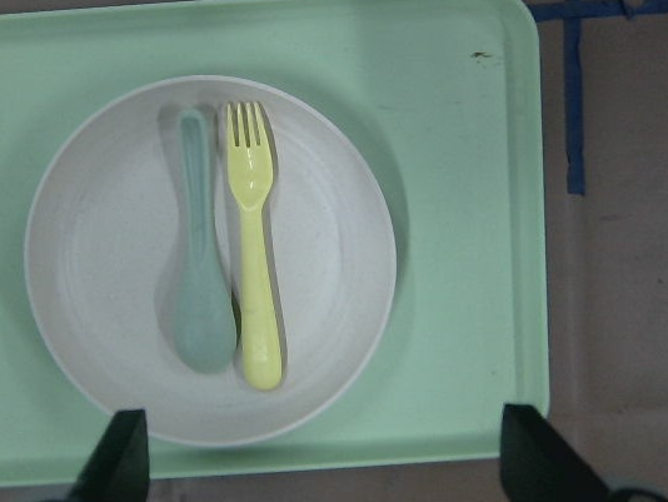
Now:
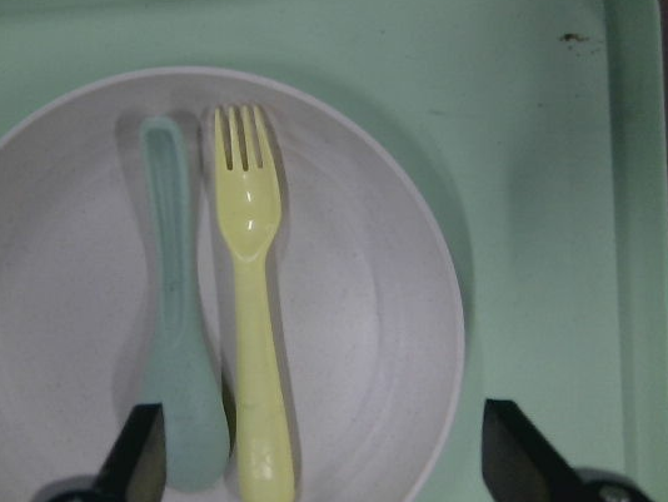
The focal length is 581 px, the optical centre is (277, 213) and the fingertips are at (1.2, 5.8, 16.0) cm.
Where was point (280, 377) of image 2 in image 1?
[272, 291]
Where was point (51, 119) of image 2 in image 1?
[116, 111]
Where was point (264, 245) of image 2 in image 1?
[261, 199]
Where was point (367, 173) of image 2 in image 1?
[332, 150]
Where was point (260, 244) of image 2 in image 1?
[258, 198]
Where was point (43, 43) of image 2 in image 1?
[104, 55]
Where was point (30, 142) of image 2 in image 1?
[100, 126]
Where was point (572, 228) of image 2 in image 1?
[478, 191]
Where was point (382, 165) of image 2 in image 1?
[342, 145]
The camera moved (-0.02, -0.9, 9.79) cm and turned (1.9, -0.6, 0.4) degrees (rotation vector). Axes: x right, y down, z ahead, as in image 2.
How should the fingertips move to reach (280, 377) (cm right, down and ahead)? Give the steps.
Same point in image 1: (272, 291)
Lens distortion: small
Without the rotation = (272, 291) rotated by (-1.9, 0.6, -0.4) degrees = (279, 311)
Disparity in y = 311 - 377 = -66 px
Pixels from centre = 311 - 213 = 98 px
Depth = (focal length * move down - pixels from centre * move ahead) / disparity = (581 * (-0.9) - 98 * 9.79) / (-66) = (-522.9 - 959.42) / (-66) = -1482.32 / (-66) = 22.5 cm
Right of the camera = (x - centre x) * depth / focal length = (280 - 277) * 22.5 / 581 = 0.1 cm
Down from the camera = (y - centre y) * depth / focal length = (377 - 213) * 22.5 / 581 = 6.4 cm
From the fingertips = (right, down, depth) - fingertips = (0.1, 6.4, 22.5) - (1.2, 5.8, 16.0) = (-1.1, 0.6, 6.5) cm
If I closed now, would that point be between the fingertips? no
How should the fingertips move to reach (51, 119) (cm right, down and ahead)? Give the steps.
Same point in image 1: (116, 111)
Lens distortion: small
Without the rotation = (116, 111) rotated by (-1.9, 0.6, -0.4) degrees = (123, 132)
Disparity in x = 123 - 51 = 72 px
Pixels from centre = 123 - 277 = -154 px
Depth = (focal length * move right - pixels from centre * move ahead) / disparity = (581 * (-0.02) - (-154) * 9.79) / 72 = (-11.62 - (-1507.66)) / 72 = 1496.04 / 72 = 20.8 cm
Right of the camera = (x - centre x) * depth / focal length = (51 - 277) * 20.8 / 581 = -8.1 cm
Down from the camera = (y - centre y) * depth / focal length = (119 - 213) * 20.8 / 581 = -3.4 cm
From the fingertips = (right, down, depth) - fingertips = (-8.1, -3.4, 20.8) - (1.2, 5.8, 16.0) = (-9.3, -9.2, 4.8) cm
If I closed now, would that point be between the fingertips? no
